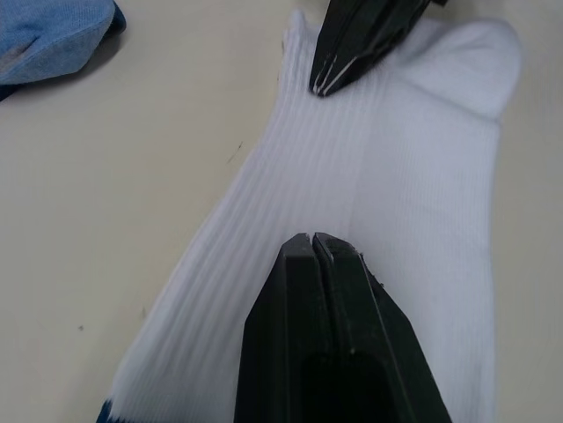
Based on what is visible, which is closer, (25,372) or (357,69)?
(25,372)

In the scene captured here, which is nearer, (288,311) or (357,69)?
(288,311)

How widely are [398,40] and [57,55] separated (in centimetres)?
14.7

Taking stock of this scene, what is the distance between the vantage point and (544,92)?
0.135 meters

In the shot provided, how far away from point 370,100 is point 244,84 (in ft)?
0.173

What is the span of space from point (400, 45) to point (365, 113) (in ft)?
0.133

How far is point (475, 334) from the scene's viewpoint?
0.279 ft

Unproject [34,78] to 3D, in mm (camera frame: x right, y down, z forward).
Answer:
(-108, -58, 151)

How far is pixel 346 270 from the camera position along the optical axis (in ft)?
0.230

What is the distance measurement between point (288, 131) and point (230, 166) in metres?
0.024

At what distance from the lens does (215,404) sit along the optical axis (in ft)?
0.240

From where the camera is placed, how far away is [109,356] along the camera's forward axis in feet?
0.280

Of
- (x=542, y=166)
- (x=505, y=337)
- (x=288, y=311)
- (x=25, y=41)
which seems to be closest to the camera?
(x=288, y=311)

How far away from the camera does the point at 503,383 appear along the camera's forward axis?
0.079 meters

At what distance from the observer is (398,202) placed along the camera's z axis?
0.107 m

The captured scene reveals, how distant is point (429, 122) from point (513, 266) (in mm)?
56

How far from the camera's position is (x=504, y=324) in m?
0.087

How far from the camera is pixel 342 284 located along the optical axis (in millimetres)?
66

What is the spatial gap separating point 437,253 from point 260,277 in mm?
50

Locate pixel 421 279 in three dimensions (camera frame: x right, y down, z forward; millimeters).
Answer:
(38, 19, 93)

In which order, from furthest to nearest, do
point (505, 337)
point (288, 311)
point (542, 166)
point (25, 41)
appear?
point (25, 41) → point (542, 166) → point (505, 337) → point (288, 311)

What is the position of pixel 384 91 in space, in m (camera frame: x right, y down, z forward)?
(0.040, -0.045, 0.132)

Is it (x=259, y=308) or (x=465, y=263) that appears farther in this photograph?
(x=465, y=263)
